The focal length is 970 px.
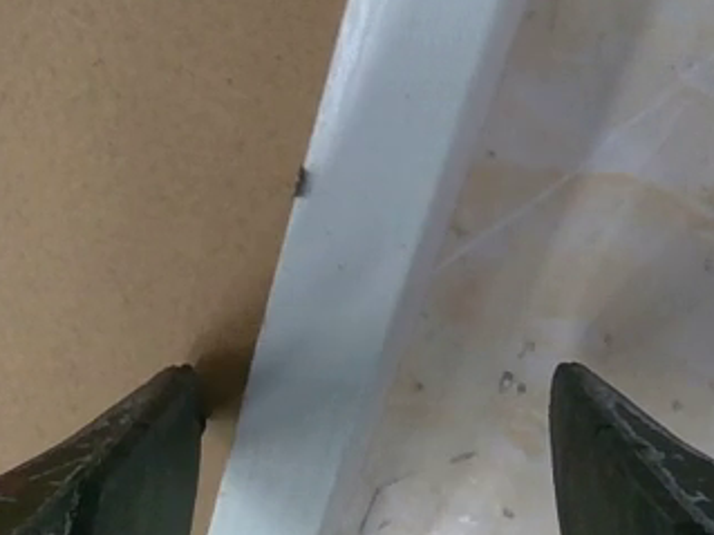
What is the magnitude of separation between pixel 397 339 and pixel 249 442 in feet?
0.097

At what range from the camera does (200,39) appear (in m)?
0.132

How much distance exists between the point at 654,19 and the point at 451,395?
0.229ft

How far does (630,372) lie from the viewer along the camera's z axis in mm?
151

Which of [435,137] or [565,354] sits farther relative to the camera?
[565,354]

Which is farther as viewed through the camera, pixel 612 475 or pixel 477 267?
pixel 477 267

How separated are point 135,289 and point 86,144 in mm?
24

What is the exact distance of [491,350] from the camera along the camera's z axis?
0.517 feet

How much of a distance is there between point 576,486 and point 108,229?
0.078m

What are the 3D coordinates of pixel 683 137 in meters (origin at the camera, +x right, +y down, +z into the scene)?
(0.046, -0.018, 0.133)

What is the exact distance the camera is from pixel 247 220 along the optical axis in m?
0.141

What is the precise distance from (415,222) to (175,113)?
0.124 ft

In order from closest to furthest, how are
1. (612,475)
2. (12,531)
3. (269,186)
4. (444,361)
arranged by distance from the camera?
1. (12,531)
2. (612,475)
3. (269,186)
4. (444,361)

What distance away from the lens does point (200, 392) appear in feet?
0.482

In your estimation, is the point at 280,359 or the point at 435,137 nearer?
the point at 435,137

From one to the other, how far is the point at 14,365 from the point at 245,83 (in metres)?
0.068

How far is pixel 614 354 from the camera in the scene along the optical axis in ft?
0.494

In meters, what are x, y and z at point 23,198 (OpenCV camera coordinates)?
(-0.051, -0.011, 0.151)

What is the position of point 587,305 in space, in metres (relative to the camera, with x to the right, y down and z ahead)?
(0.036, 0.006, 0.149)

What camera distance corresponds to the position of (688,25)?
12.7cm

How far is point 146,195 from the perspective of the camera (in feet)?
0.474

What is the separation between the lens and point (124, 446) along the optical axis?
0.108m

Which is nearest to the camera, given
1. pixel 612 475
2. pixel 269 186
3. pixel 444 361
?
pixel 612 475
